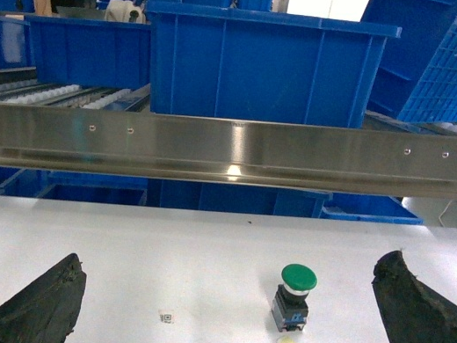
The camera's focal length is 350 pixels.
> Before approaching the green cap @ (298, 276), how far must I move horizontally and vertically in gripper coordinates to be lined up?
right by 3.8in, down by 8.1in
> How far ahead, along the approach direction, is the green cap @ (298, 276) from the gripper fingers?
about 8.1in
